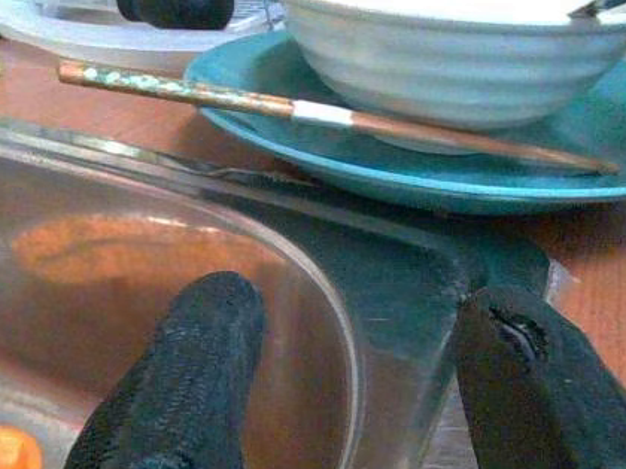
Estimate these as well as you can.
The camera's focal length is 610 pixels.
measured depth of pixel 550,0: 0.302 m.
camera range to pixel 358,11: 0.213 m.
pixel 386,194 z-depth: 0.201 m.
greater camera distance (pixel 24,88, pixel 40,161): Pixel 24,88.
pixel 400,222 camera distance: 0.221 m.
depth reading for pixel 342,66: 0.240 m.
